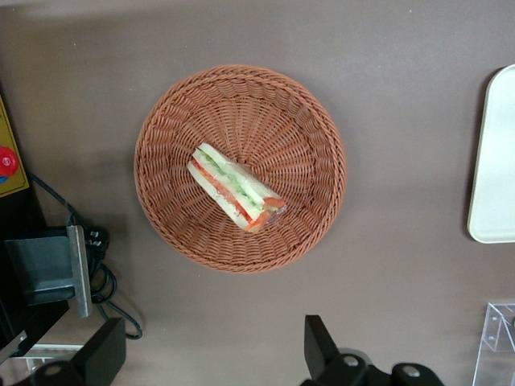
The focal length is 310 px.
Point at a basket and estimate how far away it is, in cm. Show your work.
Position in the image: (314, 121)
Edge pixels: (133, 168), (346, 168)
Size in the image = 346 - 133 = 213 px
True size ≈ 29.6 cm
Depth = focal length * true size / size in the image = 310 * 29.6 / 213 = 43.1 cm
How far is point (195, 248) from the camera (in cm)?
48.3
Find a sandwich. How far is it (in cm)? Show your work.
Position in the image: (234, 188)
Edge pixels: (220, 206), (247, 171)
Size in the image = sqrt((247 - 220)^2 + (206 - 171)^2) = 44 px
True size ≈ 6.0 cm
Depth = focal length * true size / size in the image = 310 * 6.0 / 44 = 42.3 cm
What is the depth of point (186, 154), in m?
0.471
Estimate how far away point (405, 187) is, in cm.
48.7
